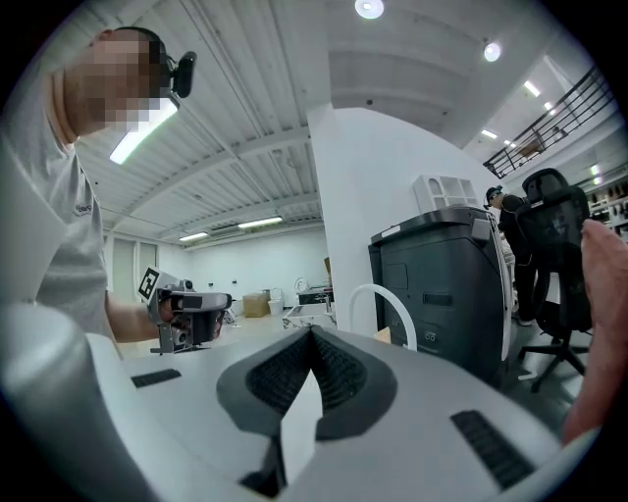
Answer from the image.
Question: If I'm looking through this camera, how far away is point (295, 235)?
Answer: approx. 444.6cm

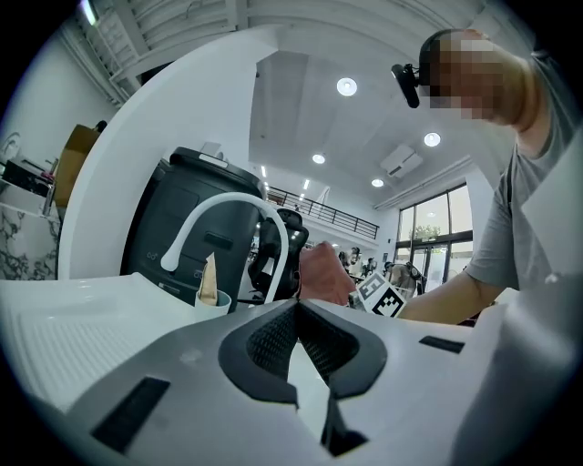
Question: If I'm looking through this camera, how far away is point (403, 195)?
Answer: approx. 505.7cm

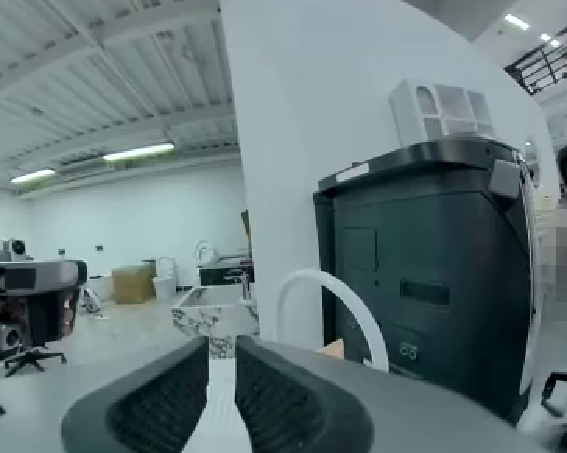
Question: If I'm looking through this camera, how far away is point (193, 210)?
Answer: approx. 409.7cm

